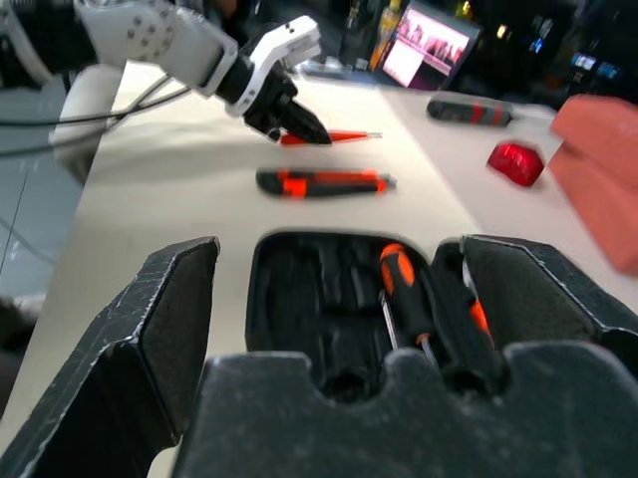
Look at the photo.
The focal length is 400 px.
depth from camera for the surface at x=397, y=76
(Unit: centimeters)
102.5 centimeters.
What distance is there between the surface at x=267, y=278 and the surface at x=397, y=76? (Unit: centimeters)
90.9 centimeters.
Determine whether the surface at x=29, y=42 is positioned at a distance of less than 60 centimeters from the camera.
Yep.
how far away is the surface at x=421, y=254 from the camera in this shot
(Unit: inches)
12.2 inches.
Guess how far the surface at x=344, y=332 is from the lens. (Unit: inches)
9.9 inches.
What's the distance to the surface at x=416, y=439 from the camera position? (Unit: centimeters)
4.1 centimeters.
